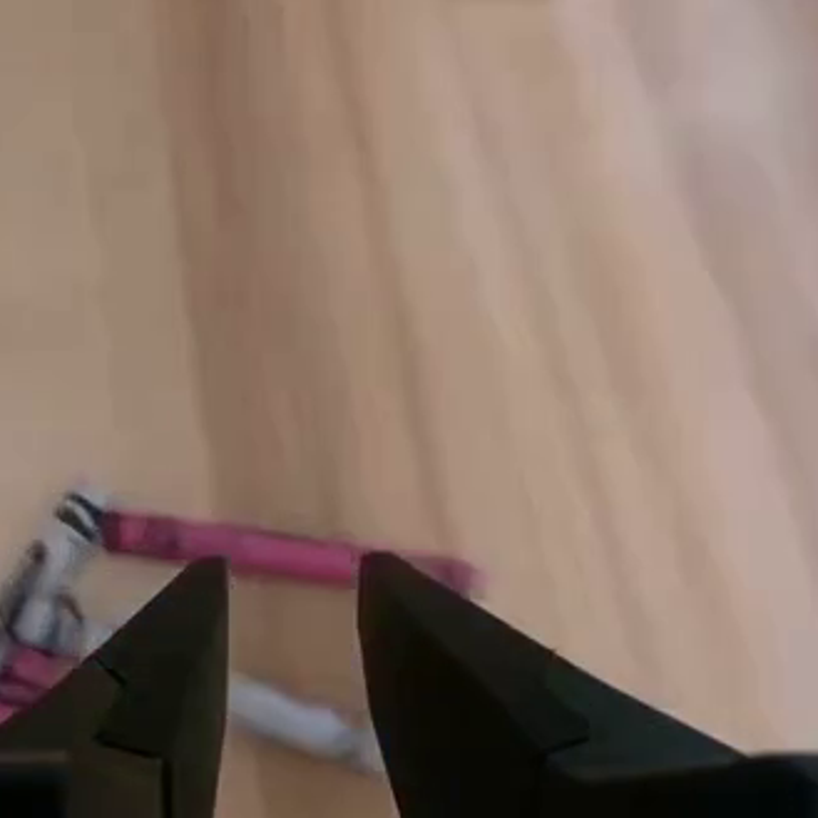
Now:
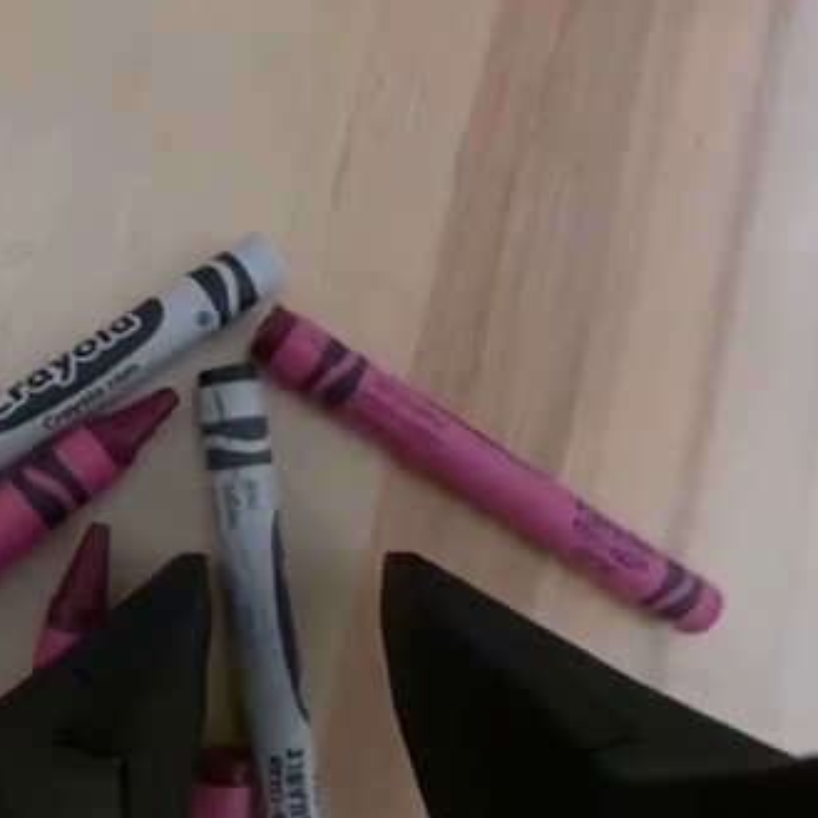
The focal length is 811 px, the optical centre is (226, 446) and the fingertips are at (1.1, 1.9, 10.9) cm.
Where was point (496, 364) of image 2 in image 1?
[273, 492]
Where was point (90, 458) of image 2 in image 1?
[34, 659]
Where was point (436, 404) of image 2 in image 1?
[236, 525]
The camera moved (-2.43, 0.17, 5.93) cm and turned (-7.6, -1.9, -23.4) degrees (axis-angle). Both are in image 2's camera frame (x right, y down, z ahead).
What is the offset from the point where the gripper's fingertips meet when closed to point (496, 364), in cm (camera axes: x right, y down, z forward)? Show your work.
In image 1: (273, 492)
Lens distortion: small
Corrected for the turn = (273, 492) rotated by (7.6, 1.9, 23.4) degrees = (299, 408)
Disparity in x = 299 - 496 = -197 px
Pixels from centre = 299 - 226 = 73 px
Depth = (focal length · move right - pixels from centre · move ahead) / disparity = (811 · (-2.43) - 73 · 5.93) / (-197) = (-1970.73 - 432.89) / (-197) = -2403.62 / (-197) = 12.2 cm
Right of the camera = (x - centre x) · depth / focal length = (496 - 226) · 12.2 / 811 = 4.1 cm
Down from the camera = (y - centre y) · depth / focal length = (364 - 446) · 12.2 / 811 = -1.2 cm
Offset = (right, down, depth) - fingertips = (4.1, -1.2, 12.2) - (1.1, 1.9, 10.9) = (3.0, -3.1, 1.3) cm
Between the fingers? no
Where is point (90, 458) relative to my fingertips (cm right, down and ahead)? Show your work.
In image 1: (34, 659)
Lens distortion: small
Corrected for the turn = (34, 659) rotated by (7.6, 1.9, 23.4) degrees = (19, 464)
Disparity in x = 19 - 90 = -71 px
Pixels from centre = 19 - 226 = -207 px
Depth = (focal length · move right - pixels from centre · move ahead) / disparity = (811 · (-2.43) - (-207) · 5.93) / (-71) = (-1970.73 - (-1227.51)) / (-71) = -743.22 / (-71) = 10.5 cm
Right of the camera = (x - centre x) · depth / focal length = (90 - 226) · 10.5 / 811 = -1.8 cm
Down from the camera = (y - centre y) · depth / focal length = (458 - 446) · 10.5 / 811 = 0.2 cm
Offset = (right, down, depth) - fingertips = (-1.8, 0.2, 10.5) - (1.1, 1.9, 10.9) = (-2.9, -1.7, -0.4) cm
Between the fingers? maybe
